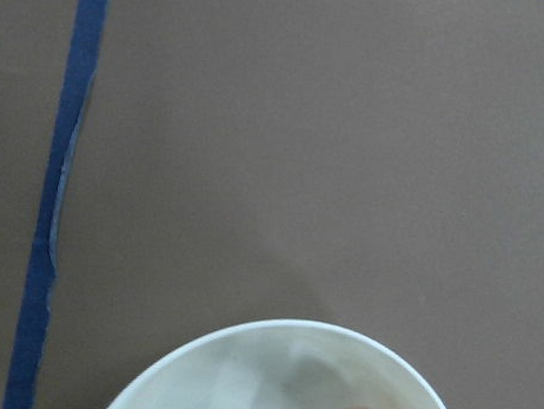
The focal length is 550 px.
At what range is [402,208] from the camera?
0.21 meters

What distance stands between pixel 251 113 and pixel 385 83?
54mm

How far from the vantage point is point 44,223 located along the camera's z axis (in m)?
0.19

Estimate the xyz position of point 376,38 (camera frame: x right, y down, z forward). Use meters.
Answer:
(0.040, -0.063, 0.211)

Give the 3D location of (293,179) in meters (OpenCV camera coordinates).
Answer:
(0.008, -0.009, 0.203)

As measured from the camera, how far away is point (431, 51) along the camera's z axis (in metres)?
0.21

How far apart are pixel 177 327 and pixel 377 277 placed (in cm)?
7.7

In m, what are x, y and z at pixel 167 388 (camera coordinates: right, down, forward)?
(-0.036, 0.063, 0.185)

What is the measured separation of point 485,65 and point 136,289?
16.0cm

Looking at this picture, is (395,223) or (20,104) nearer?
(20,104)

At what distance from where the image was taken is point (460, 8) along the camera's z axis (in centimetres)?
21.8

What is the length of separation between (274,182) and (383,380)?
0.263 ft

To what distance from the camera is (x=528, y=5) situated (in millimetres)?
224

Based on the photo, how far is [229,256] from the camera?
19.8 cm

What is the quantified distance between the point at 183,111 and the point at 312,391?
111 millimetres

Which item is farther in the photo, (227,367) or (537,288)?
(537,288)

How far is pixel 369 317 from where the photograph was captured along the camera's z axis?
20.8 centimetres

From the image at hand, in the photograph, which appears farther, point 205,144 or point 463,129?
point 463,129

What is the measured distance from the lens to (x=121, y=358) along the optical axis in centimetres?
18.9

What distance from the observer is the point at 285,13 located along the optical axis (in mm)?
204
